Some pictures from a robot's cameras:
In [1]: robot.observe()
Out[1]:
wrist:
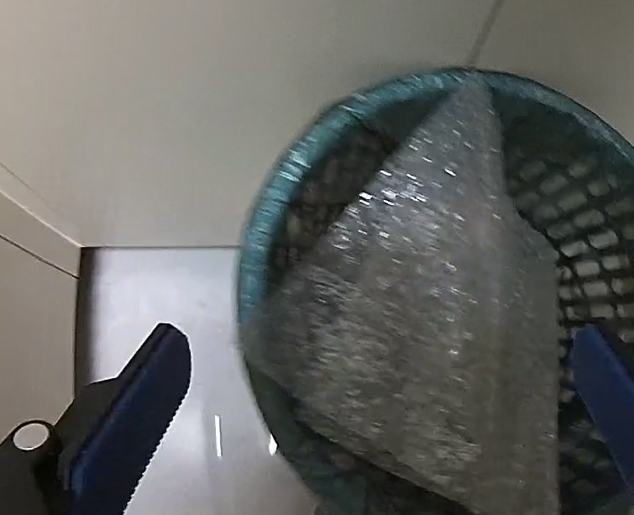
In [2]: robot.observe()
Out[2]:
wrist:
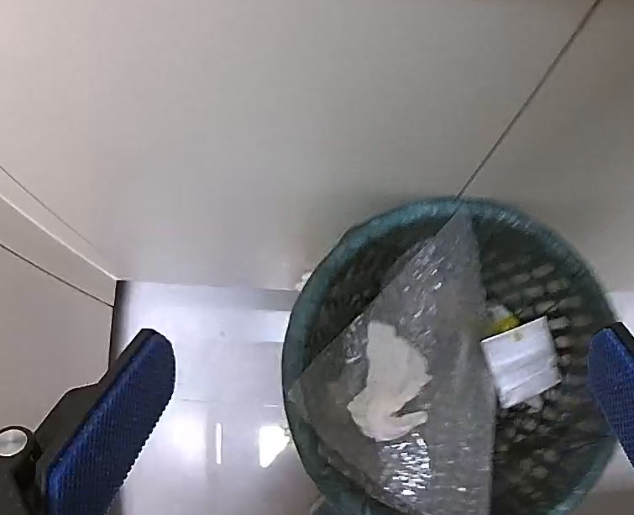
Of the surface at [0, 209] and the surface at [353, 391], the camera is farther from the surface at [0, 209].
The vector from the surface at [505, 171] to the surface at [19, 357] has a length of 20.7 inches.
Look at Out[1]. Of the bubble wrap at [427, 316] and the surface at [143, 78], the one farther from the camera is the surface at [143, 78].
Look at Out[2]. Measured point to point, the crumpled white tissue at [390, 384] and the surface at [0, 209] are 15.8 inches apart.
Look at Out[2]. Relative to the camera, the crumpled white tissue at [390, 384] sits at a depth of 14.1 inches.
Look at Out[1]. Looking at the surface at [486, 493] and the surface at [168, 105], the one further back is the surface at [168, 105].
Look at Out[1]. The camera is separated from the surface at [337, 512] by 8.4 inches.
